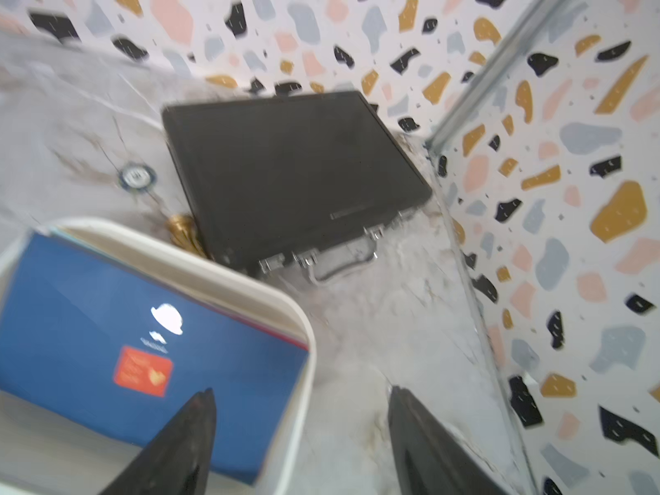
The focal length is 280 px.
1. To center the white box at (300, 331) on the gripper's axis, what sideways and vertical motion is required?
Left by 0.1 inches, then down by 3.3 inches
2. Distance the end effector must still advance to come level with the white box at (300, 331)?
4.9 inches
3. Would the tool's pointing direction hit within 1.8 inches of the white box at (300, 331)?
No
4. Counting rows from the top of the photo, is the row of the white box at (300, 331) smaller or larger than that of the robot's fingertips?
Smaller
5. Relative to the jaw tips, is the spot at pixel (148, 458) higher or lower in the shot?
Lower
